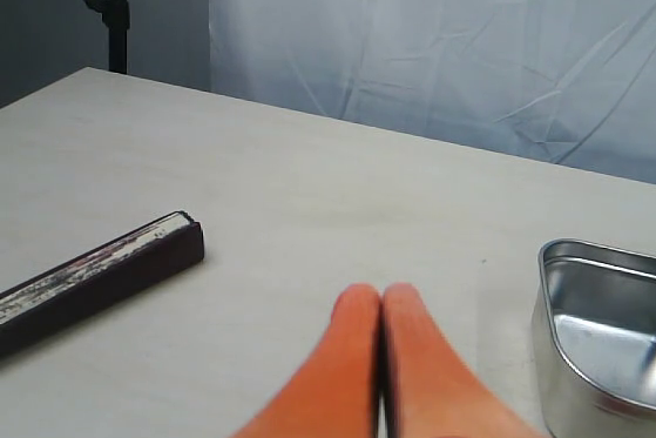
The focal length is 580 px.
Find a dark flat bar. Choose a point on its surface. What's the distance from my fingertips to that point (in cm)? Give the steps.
Where the fingertips would meet: pixel (382, 330), depth ~ 12.0 cm
Dark flat bar: pixel (94, 278), depth ~ 36.7 cm
Ahead = object depth - fingertip depth = 36.7 - 12.0 = 24.7 cm
Right of the fingertips ~ -17.8 cm
Down from the fingertips ~ 3.3 cm
Straight-line distance = sqrt(ahead**2 + right**2 + down**2) = sqrt(24.7**2 + (-17.8)**2 + 3.3**2) = 30.6 cm
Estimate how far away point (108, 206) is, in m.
0.482
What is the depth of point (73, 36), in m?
0.977
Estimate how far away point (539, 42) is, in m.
0.717
